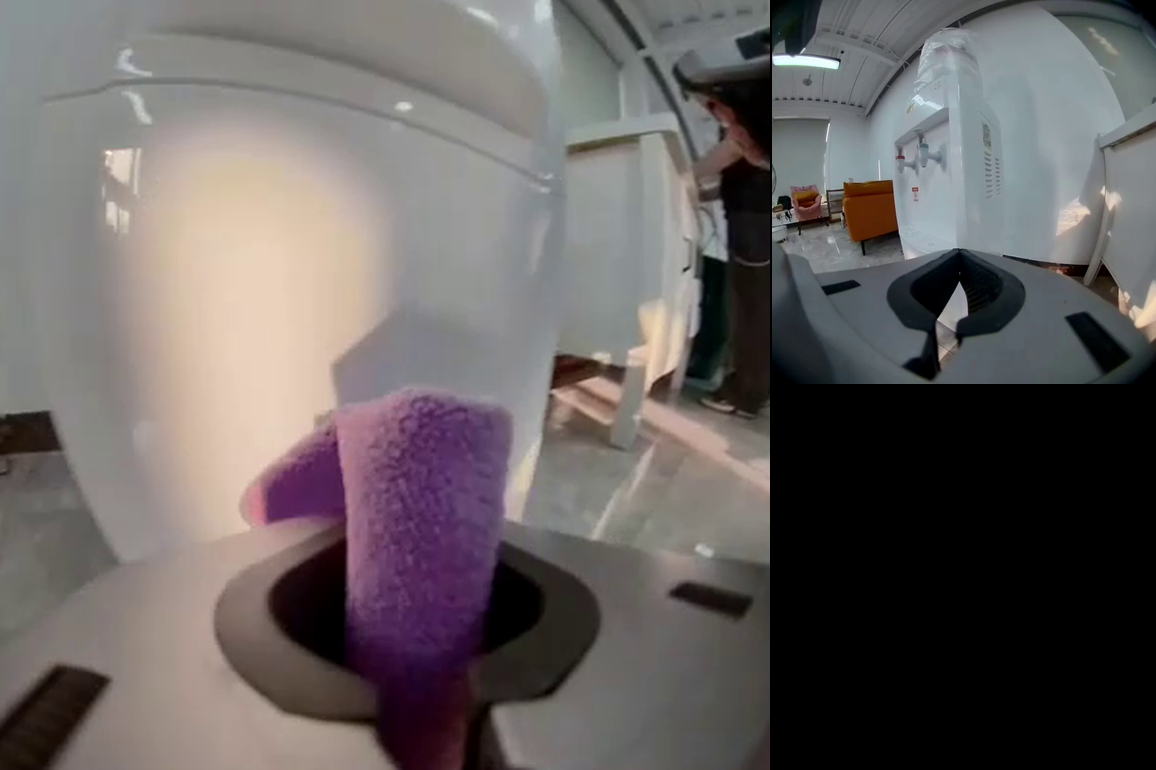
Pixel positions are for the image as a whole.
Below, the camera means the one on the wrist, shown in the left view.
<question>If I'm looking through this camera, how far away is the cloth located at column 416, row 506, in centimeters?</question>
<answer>Its depth is about 6.2 centimeters.</answer>
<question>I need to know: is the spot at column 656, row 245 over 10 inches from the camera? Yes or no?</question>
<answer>Yes.</answer>
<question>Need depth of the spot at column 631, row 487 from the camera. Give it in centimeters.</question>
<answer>It's 43.3 centimeters away.</answer>
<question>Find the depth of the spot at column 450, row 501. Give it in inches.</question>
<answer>Around 2.4 inches.</answer>
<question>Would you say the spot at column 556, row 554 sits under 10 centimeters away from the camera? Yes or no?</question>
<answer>Yes.</answer>
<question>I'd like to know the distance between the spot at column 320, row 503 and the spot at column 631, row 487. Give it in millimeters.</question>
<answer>About 614 millimeters.</answer>
